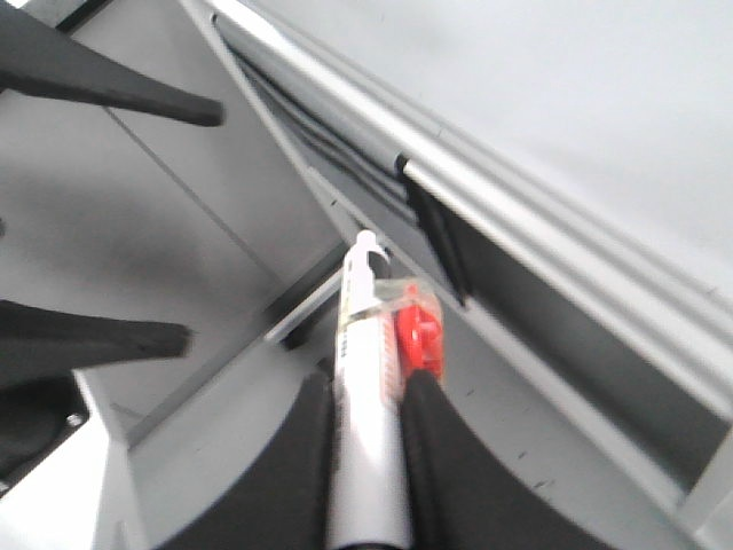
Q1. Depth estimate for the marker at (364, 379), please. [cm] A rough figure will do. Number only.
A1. 11

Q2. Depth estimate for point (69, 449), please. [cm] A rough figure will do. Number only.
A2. 43

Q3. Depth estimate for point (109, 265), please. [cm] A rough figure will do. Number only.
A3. 99

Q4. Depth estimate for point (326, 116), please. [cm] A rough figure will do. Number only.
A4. 59

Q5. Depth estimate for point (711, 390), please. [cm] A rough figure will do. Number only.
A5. 31

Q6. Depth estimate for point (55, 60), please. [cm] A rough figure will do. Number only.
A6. 16

